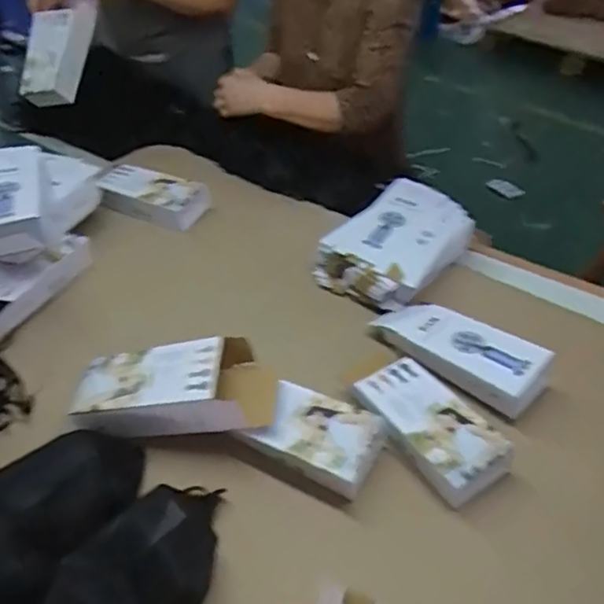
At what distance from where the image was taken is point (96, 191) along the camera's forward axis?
103.0 centimetres

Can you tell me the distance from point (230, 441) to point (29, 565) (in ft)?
0.794

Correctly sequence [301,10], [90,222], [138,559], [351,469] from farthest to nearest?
1. [301,10]
2. [90,222]
3. [351,469]
4. [138,559]

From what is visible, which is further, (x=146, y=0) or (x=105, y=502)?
(x=146, y=0)

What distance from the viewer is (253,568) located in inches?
26.45

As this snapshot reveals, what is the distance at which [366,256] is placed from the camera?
95.5 cm

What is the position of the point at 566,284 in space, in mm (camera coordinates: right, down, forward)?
(466, -31, 1080)

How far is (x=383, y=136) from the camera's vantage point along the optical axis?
4.027 feet

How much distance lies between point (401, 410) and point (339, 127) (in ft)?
1.970

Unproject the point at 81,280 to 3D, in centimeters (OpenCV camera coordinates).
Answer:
(-34.6, -3.4, 96.0)

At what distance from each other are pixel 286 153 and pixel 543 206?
1.490m

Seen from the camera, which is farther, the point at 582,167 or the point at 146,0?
the point at 582,167

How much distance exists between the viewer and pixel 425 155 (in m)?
2.586

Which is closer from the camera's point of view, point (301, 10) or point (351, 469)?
point (351, 469)

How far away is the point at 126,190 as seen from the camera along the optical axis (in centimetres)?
107.1

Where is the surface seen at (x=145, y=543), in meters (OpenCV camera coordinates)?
(-0.161, 0.248, 0.632)

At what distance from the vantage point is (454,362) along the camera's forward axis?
2.693 ft

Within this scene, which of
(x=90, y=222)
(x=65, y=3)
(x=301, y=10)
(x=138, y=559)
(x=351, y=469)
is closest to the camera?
(x=138, y=559)

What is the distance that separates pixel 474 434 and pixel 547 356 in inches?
6.13

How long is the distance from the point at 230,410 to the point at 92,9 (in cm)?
82.8

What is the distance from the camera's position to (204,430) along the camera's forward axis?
2.384 ft

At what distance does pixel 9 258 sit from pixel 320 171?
57.9cm

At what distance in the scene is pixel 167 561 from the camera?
2.009 ft
